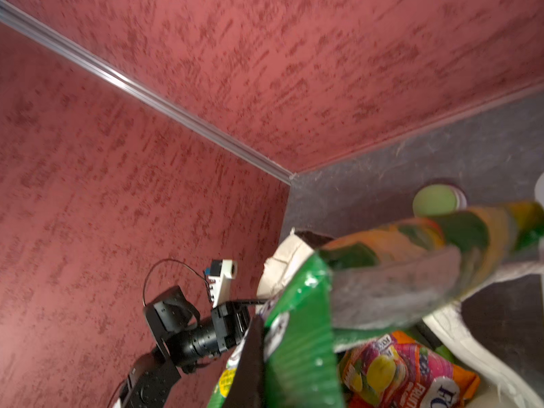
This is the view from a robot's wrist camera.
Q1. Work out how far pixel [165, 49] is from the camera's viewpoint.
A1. 20.8 in

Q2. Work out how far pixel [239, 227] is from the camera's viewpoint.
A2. 32.9 in

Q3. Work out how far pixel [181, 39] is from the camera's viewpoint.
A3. 19.5 in

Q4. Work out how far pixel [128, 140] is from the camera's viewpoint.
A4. 25.7 in

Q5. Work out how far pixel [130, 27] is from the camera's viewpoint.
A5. 19.5 in

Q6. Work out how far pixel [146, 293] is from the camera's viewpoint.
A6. 25.1 in

